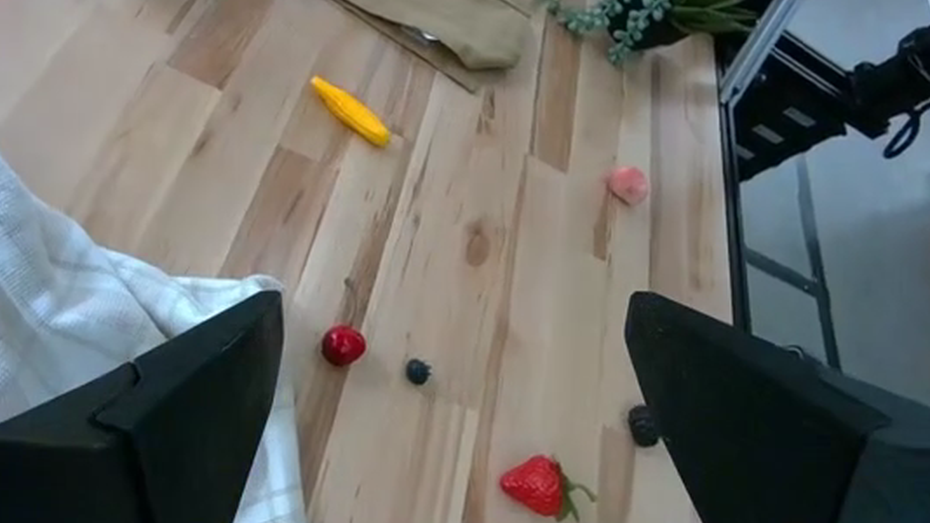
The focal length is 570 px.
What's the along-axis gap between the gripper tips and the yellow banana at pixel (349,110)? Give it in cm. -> ~28.9 centimetres
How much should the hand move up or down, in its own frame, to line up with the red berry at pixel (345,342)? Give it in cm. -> Down by 11.3 centimetres
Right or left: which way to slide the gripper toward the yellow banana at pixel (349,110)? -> Left
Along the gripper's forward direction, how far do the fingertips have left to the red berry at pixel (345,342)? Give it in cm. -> ~17.3 centimetres
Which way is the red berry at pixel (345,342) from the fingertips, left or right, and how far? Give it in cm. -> Left by 4.9 centimetres
